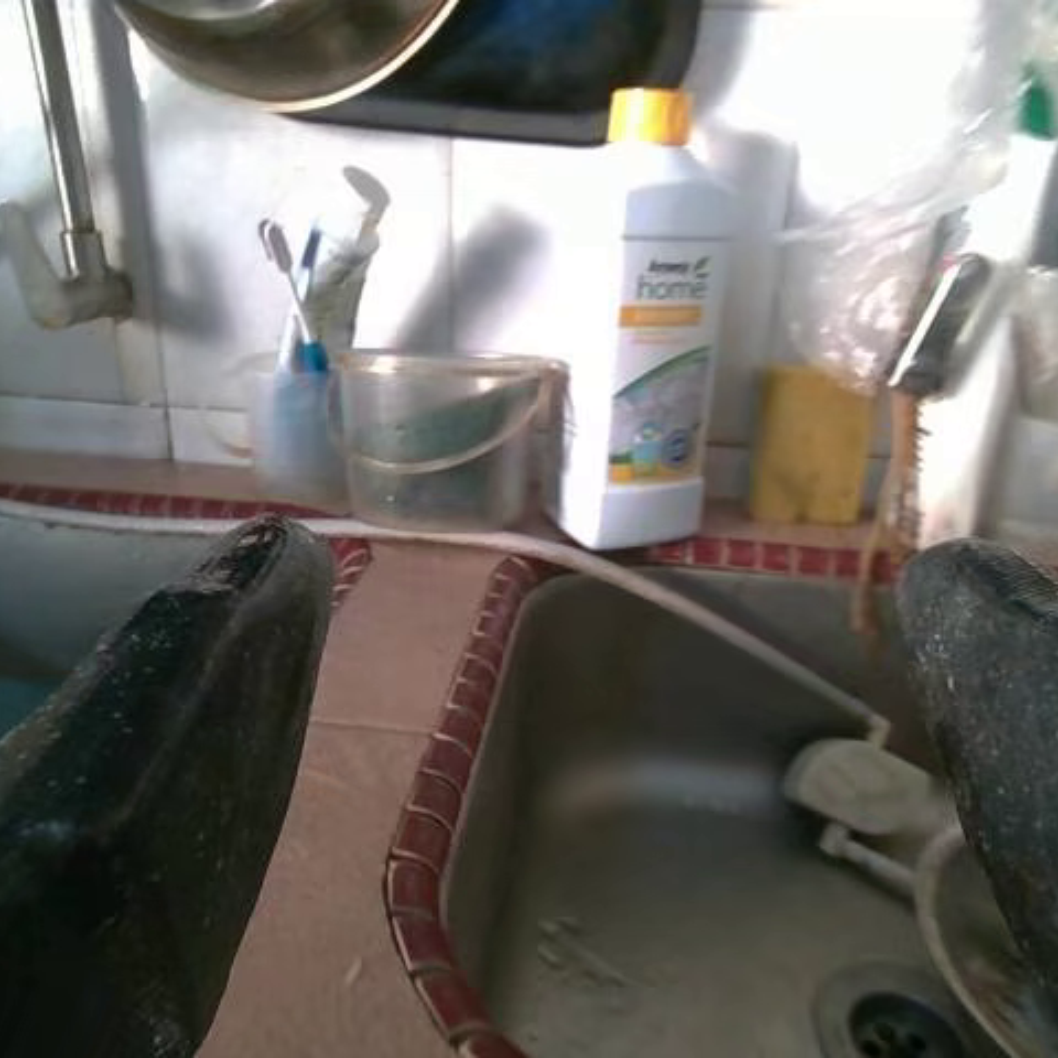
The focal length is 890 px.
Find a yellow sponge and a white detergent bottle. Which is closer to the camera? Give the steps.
Yellow sponge: pixel (805, 441), depth ≈ 50.9 cm
White detergent bottle: pixel (653, 373), depth ≈ 44.6 cm
Depths: 44.6 < 50.9
Answer: white detergent bottle
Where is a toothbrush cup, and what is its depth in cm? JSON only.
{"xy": [296, 397], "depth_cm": 50.2}
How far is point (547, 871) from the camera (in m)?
0.468
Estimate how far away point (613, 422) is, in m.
0.449
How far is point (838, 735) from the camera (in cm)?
50.5
